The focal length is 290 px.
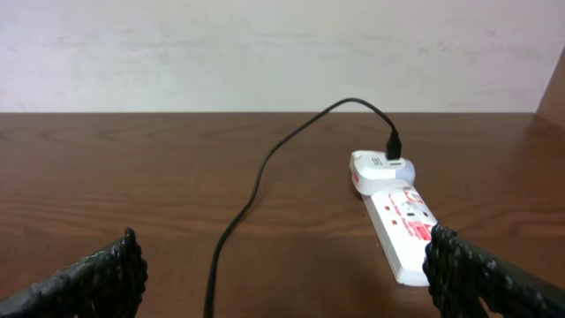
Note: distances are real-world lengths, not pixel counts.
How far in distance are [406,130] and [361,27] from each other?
0.693 feet

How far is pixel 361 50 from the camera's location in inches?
21.91

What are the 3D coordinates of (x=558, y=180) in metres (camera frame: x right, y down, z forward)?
(0.402, 0.033, 0.410)

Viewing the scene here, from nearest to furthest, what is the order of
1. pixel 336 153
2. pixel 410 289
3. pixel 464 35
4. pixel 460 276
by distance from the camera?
pixel 460 276
pixel 410 289
pixel 336 153
pixel 464 35

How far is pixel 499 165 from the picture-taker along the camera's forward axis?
44.4 cm

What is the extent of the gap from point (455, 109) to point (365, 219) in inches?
16.99

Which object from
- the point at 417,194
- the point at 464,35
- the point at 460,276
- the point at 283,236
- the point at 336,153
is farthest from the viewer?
the point at 464,35

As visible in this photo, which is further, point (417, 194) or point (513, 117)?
point (513, 117)

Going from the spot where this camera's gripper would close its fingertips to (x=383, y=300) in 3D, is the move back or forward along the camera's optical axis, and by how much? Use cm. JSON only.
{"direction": "forward", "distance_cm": 16.1}

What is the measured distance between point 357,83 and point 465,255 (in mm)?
556

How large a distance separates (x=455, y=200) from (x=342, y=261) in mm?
190

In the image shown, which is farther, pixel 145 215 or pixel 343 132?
pixel 343 132

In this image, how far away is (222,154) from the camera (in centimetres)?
47.5

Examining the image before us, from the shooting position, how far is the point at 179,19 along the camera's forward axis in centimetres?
52.5

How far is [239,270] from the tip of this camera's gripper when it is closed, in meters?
0.208

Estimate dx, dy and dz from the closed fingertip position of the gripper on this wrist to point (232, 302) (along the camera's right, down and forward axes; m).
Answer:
(-0.042, 0.095, 0.161)

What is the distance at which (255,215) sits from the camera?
0.351 metres

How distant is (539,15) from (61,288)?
2.478ft

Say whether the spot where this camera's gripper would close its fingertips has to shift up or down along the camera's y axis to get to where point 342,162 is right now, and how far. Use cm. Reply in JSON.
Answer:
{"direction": "up", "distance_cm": 2.8}

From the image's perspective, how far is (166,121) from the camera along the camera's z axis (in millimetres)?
585

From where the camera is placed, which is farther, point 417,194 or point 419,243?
point 417,194

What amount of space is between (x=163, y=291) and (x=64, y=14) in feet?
1.789

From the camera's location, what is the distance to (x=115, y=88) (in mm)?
593

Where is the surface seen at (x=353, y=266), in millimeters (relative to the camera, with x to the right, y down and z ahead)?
(74, 109, 287)

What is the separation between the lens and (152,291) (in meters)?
0.264

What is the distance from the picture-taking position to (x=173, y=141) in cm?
51.1

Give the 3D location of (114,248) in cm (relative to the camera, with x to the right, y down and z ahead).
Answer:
(-4.9, 2.7, 8.4)
